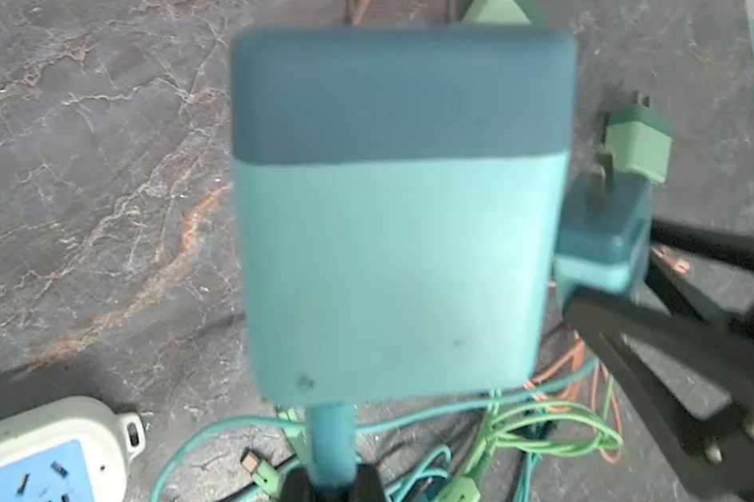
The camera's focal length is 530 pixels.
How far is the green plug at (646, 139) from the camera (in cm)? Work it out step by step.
True span: about 4.7 cm
Edges: (605, 133), (671, 143)
Apparent span = sqrt((671 - 605)^2 + (143 - 133)^2) = 67 px
Depth = focal length * true span / apparent span = 530 * 4.7 / 67 = 37.2 cm
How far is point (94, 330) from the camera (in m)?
0.26
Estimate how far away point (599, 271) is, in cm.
19.2
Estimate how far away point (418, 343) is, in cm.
6.9
